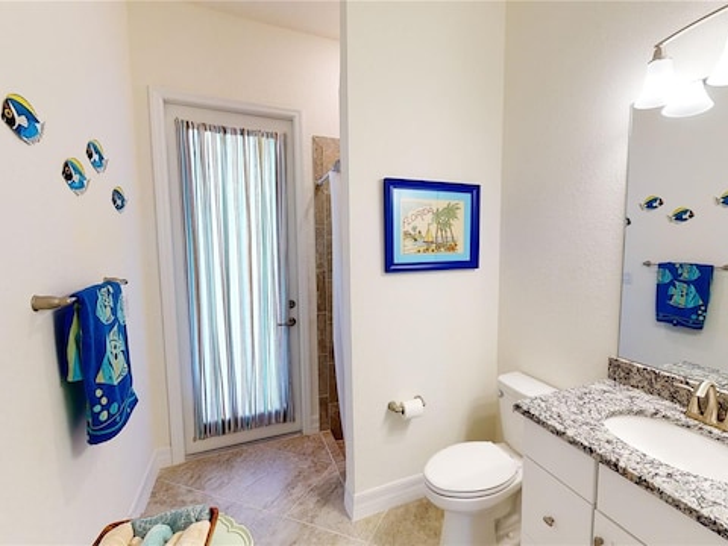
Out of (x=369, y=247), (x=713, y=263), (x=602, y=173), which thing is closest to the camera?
(x=713, y=263)

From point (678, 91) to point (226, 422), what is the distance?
298 cm

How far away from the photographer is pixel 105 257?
1804 mm

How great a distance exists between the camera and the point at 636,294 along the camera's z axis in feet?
4.66

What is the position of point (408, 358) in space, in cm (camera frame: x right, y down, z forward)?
(25, 45, 201)

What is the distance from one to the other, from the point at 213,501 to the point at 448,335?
1576mm

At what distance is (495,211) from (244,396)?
2.03 meters

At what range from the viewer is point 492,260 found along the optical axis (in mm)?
2136

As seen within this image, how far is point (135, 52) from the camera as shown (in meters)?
2.32

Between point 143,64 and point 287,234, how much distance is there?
1.21 m

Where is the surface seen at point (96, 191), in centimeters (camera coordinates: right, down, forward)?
(-107, -33, 172)

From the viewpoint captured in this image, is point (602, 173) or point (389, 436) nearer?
point (602, 173)

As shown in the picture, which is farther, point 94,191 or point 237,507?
point 237,507

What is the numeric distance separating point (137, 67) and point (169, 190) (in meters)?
0.68

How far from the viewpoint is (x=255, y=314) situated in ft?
8.76

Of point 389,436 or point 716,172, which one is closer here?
point 716,172

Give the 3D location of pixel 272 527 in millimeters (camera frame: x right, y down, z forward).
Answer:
(-441, 1275, 2005)

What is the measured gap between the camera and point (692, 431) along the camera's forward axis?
111 centimetres

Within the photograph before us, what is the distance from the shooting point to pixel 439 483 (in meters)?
1.56

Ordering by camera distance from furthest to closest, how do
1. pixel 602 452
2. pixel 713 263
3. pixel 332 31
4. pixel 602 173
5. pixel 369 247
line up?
pixel 332 31, pixel 369 247, pixel 602 173, pixel 713 263, pixel 602 452

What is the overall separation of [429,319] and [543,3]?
65.5 inches

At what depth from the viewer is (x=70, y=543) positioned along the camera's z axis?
52.3 inches

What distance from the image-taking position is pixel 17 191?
115 centimetres
